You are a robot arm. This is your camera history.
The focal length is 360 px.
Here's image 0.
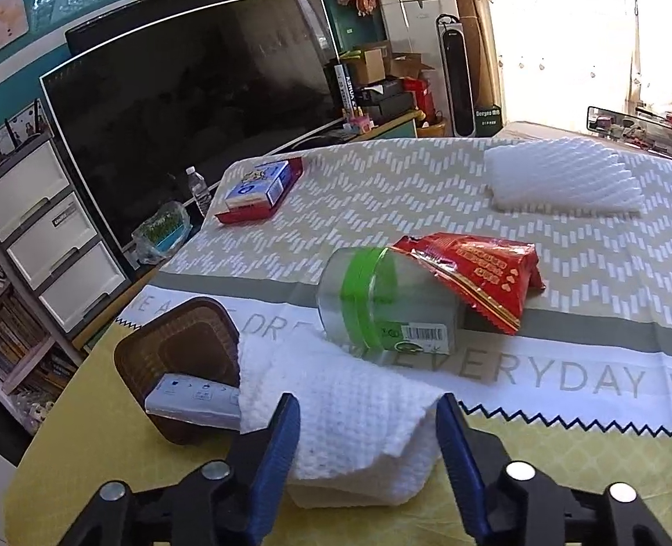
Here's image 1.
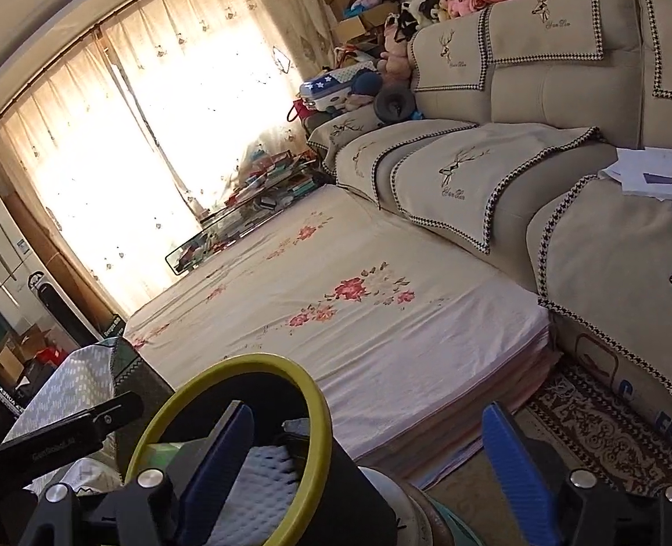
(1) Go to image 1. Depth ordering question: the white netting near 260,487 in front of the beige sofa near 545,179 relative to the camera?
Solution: yes
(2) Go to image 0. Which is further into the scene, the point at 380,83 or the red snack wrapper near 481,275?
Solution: the point at 380,83
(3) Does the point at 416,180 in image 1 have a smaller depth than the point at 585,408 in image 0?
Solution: no
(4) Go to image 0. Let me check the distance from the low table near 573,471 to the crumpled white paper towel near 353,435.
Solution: 10.5 cm
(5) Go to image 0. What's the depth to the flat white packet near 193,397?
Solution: 16.4 cm
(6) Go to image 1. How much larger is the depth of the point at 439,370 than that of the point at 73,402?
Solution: 45.3 cm
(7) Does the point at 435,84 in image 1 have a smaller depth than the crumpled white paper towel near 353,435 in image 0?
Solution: no
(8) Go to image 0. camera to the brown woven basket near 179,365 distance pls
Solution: 18.7 cm
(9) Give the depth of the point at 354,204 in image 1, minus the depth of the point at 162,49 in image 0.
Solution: 75.3 cm
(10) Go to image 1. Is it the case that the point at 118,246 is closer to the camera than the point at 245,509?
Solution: no
